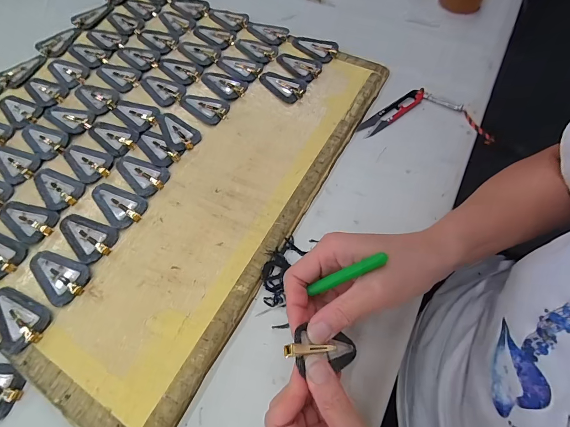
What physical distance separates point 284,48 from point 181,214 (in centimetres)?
29.2

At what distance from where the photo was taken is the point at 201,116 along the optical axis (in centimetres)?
40.1

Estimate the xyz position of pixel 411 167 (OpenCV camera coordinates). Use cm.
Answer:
(14.9, -5.4, 37.3)

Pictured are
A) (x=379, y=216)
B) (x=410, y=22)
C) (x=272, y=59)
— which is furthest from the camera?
(x=410, y=22)

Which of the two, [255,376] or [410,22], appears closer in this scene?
[255,376]

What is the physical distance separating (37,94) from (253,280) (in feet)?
1.273

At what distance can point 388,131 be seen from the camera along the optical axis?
1.314 feet

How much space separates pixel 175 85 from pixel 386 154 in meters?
0.291

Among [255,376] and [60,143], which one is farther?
[60,143]

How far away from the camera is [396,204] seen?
0.350 m

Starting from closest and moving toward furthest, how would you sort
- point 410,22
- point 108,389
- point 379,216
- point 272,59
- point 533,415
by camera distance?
1. point 533,415
2. point 108,389
3. point 379,216
4. point 272,59
5. point 410,22

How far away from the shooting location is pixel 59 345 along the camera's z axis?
281 mm

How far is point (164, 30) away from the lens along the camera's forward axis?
48.5 centimetres

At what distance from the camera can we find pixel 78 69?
44.4 cm

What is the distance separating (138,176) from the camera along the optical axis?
35.9 cm

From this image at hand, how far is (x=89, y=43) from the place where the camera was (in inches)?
18.43

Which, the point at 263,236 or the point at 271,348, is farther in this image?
the point at 263,236

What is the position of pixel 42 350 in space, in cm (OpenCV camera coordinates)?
(-21.3, 12.0, 27.9)

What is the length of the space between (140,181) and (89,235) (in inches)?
3.02

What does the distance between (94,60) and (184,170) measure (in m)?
0.241

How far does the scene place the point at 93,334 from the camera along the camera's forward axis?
0.935 ft

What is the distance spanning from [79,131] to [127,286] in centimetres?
21.8

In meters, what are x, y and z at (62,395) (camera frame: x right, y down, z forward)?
(-0.184, 0.151, 0.263)
